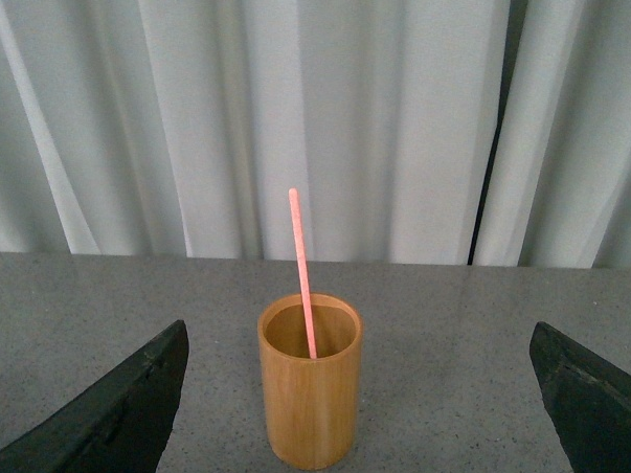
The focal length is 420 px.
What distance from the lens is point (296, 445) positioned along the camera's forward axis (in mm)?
338

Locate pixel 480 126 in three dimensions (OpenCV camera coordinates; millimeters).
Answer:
(210, -140, 526)

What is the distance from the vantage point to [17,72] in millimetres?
526

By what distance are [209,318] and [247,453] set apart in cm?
20.3

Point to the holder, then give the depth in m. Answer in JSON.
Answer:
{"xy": [308, 385], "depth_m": 0.301}

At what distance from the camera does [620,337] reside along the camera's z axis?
1.626 feet

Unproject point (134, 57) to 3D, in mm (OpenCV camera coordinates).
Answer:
(-244, -242, 560)

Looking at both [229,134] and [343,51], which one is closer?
[343,51]

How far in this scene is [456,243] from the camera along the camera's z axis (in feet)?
2.029

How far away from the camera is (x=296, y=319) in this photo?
1.173ft

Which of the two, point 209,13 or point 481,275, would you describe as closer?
point 209,13

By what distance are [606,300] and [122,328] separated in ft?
2.092

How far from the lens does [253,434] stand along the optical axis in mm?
385

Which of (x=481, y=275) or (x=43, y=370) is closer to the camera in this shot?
(x=43, y=370)

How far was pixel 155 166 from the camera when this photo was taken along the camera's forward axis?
63.9cm

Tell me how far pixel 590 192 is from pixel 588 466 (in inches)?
23.22

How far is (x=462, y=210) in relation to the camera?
59.0 cm

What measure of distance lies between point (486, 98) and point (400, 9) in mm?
149
